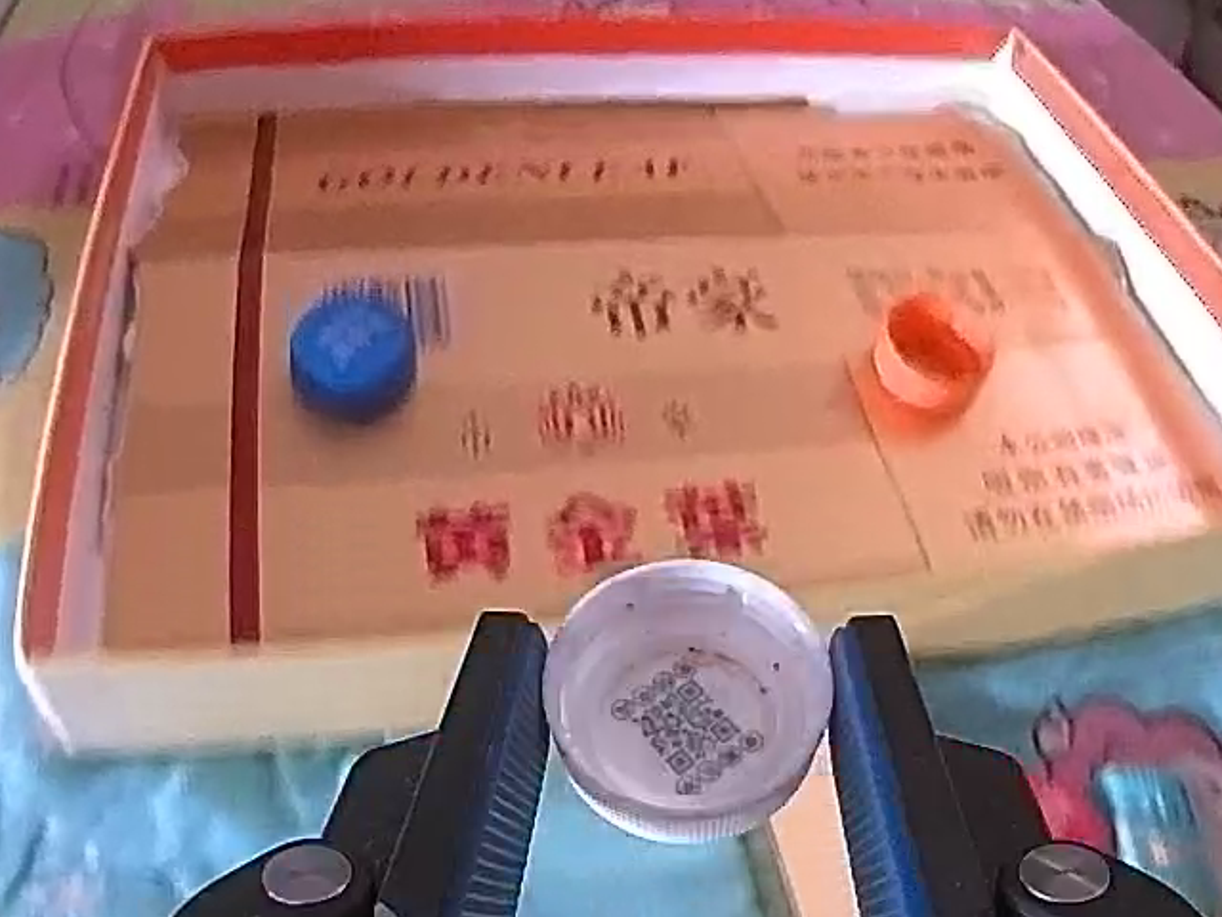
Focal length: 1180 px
the blue cap at 352,348 width across = 3 centimeters.
spatial distance the white cap at 692,692 to the blue cap at 352,348 = 17 centimeters.
the white cap at 692,692 observed depth = 12 centimeters.
distance from camera to the blue cap at 352,348 = 26 centimeters.
